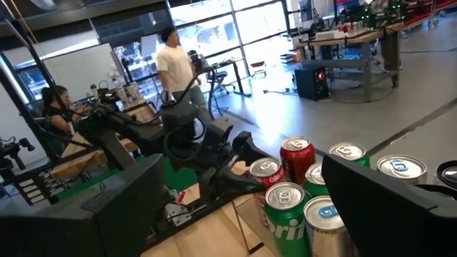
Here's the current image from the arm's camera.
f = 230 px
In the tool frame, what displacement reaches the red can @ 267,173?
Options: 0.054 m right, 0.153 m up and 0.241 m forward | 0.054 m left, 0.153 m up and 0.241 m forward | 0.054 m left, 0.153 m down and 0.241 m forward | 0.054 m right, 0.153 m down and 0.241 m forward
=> 0.054 m right, 0.153 m down and 0.241 m forward
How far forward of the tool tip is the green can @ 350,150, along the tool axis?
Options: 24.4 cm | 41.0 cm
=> 24.4 cm
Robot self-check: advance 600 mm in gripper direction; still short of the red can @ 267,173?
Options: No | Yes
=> No
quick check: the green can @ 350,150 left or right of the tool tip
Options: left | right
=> right
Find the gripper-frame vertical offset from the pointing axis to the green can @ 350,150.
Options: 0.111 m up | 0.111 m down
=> 0.111 m down
